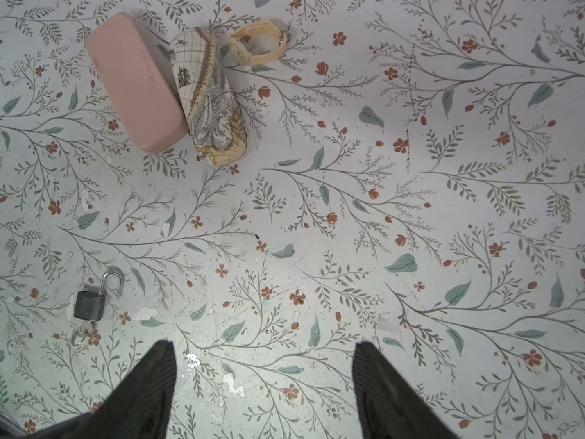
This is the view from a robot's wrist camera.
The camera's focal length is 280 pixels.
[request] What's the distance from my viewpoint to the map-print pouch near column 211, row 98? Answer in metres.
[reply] 0.309 metres.
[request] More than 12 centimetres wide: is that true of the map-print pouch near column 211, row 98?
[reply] Nope.
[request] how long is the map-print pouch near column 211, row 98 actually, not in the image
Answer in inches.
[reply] 6.3 inches.
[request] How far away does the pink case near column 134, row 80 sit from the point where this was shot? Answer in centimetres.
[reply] 32.8 centimetres.
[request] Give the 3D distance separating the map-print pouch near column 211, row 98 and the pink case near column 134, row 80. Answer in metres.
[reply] 0.101 metres.
